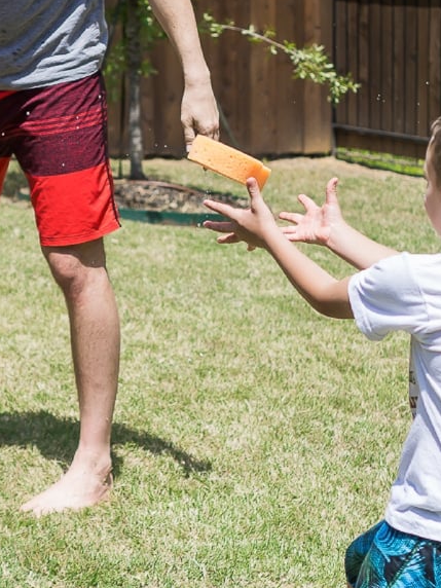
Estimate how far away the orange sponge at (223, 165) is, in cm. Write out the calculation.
Endpoints: (189, 145), (267, 180)
Real size ~ 18.0 cm
Size in the image = sqrt((267 - 189)**2 + (180 - 145)**2) = 85 px
Focal length ~ 1440 px
Depth = focal length * real size / size in the image = 1440 * 18.0 / 85 = 304.9 cm
